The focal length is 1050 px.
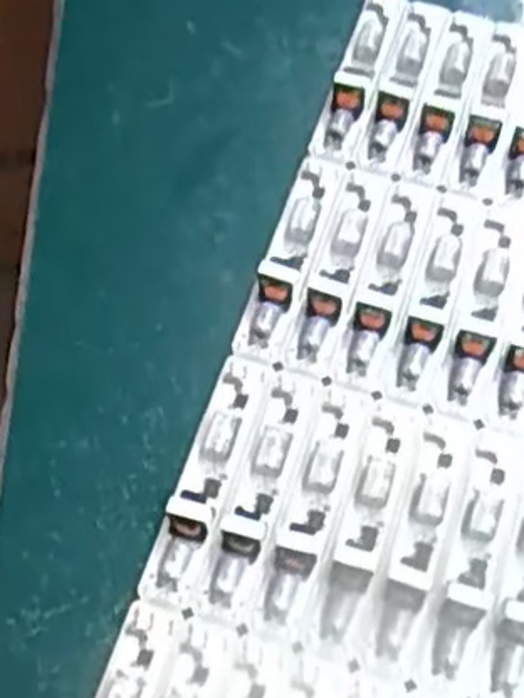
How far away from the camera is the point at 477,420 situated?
0.294 m

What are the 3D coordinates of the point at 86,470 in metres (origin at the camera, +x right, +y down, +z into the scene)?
(-0.049, 0.034, 0.294)

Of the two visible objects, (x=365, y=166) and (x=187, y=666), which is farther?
(x=365, y=166)

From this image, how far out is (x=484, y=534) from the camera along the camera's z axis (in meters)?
0.276

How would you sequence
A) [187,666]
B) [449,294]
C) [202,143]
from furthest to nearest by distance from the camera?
[202,143]
[449,294]
[187,666]

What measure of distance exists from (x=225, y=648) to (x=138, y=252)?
4.85 inches

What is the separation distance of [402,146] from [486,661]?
0.161 meters

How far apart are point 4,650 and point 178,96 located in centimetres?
18.1

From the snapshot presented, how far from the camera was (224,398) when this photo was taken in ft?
0.985

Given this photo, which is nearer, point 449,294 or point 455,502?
point 455,502

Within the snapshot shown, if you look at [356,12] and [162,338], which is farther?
[356,12]

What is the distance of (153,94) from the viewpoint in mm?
343

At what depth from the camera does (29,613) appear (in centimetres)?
27.8

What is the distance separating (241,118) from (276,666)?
0.579ft

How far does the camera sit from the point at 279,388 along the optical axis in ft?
0.989

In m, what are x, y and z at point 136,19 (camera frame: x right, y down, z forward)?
(-0.042, -0.112, 0.359)

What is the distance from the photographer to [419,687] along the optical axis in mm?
262

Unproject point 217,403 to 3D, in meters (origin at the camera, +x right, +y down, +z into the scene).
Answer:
(-0.013, 0.016, 0.299)

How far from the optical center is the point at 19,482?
0.970ft

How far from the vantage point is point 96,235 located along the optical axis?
1.081 feet

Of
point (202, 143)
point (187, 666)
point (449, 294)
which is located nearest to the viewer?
point (187, 666)

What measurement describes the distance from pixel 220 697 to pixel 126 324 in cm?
11.1

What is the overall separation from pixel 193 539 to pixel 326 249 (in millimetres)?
98
